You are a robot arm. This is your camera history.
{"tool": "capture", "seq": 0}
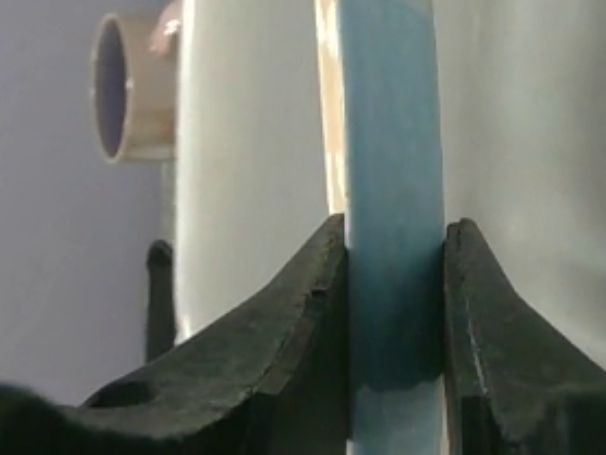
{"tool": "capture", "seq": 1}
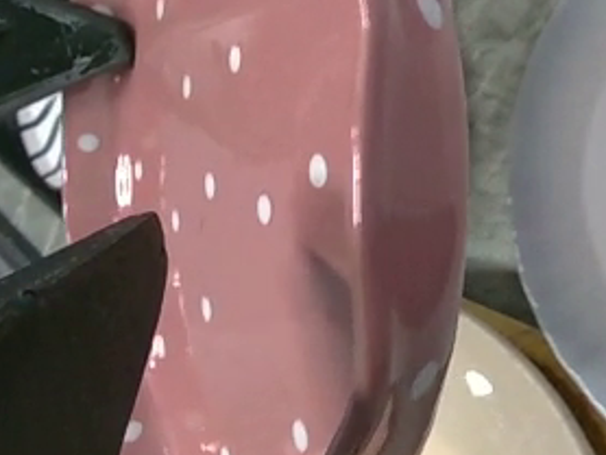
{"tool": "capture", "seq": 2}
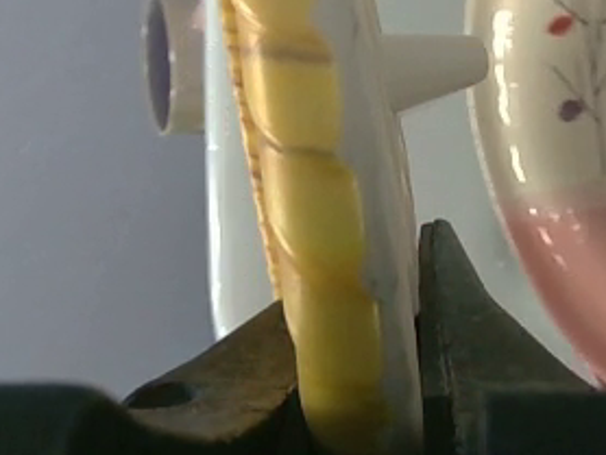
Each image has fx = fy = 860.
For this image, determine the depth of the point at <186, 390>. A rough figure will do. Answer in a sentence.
From the viewpoint of this photo, the point at <186, 390> is 8 cm away.
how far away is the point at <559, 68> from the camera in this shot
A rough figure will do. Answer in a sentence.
The distance between the camera and the point at <559, 68> comes out to 26 cm.
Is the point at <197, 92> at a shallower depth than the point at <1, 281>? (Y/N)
Y.
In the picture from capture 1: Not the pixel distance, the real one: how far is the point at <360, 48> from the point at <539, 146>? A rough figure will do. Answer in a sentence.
The real-world distance between the point at <360, 48> and the point at <539, 146> is approximately 19 cm.
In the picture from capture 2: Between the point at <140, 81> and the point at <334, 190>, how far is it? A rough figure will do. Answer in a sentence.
The Euclidean distance from the point at <334, 190> to the point at <140, 81> measures 78 cm.
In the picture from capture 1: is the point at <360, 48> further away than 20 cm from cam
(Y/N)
N.
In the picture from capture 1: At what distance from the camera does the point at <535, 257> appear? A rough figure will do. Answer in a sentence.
Relative to the camera, the point at <535, 257> sits at a depth of 29 cm.
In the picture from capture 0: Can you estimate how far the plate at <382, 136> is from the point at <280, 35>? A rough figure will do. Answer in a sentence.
The straight-line distance between the point at <280, 35> and the plate at <382, 136> is 23 cm.
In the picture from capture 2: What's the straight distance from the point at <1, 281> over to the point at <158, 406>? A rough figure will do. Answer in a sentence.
The direct distance between the point at <1, 281> and the point at <158, 406> works out to 81 cm.
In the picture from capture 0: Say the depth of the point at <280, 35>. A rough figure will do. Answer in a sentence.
The estimated depth of the point at <280, 35> from the camera is 35 cm.
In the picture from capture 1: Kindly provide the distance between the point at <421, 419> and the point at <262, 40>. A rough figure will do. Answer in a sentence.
distance from the point at <421, 419> to the point at <262, 40> is roughly 8 cm
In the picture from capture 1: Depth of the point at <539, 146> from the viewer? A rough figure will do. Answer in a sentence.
The camera is separated from the point at <539, 146> by 29 cm.
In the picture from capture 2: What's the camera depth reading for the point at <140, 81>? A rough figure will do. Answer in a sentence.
The z-distance from the camera to the point at <140, 81> is 82 cm.
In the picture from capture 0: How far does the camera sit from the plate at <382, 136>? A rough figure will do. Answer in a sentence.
By my estimate, the plate at <382, 136> is 13 cm from the camera.
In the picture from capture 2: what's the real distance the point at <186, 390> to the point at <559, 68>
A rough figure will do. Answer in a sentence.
The actual distance between the point at <186, 390> and the point at <559, 68> is close to 21 cm.
